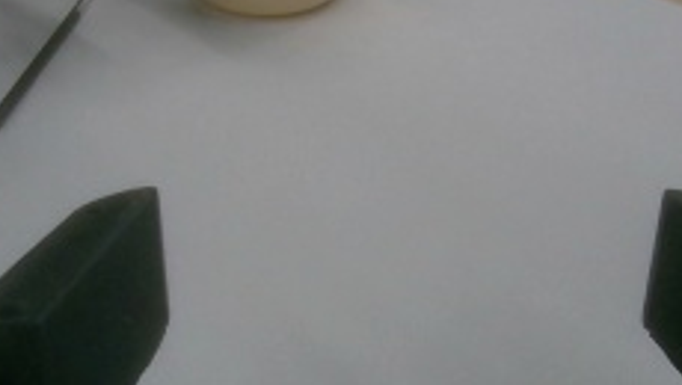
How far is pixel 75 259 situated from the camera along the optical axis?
78 mm

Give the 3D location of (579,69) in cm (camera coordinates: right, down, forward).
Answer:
(13.0, -6.7, 34.8)

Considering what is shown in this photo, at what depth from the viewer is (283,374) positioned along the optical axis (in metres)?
0.206

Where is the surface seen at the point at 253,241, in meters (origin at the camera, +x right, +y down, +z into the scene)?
(-0.033, 0.019, 0.247)

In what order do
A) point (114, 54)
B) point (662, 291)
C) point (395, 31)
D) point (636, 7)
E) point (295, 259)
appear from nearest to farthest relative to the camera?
point (662, 291)
point (295, 259)
point (114, 54)
point (395, 31)
point (636, 7)

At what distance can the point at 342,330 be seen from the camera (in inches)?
8.62

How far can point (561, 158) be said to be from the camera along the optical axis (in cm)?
29.1

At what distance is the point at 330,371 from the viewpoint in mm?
207

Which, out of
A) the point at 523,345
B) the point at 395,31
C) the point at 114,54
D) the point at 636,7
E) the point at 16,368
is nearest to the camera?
the point at 16,368

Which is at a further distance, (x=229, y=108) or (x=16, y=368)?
(x=229, y=108)

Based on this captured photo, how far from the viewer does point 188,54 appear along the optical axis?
1.132 ft

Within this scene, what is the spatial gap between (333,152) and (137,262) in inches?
7.92

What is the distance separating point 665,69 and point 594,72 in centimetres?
4.3

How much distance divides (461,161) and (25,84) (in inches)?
8.46

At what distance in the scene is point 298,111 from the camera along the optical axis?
0.311 meters

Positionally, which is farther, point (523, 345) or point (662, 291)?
point (523, 345)

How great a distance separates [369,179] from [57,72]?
0.568ft

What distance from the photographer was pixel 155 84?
323 mm

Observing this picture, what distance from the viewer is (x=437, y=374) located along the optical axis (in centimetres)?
20.8

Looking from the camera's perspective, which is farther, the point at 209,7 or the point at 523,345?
the point at 209,7

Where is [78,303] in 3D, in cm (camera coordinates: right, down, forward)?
(-3.0, 1.3, 7.4)

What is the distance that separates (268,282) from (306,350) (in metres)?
0.032

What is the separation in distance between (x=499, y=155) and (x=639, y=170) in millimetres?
62
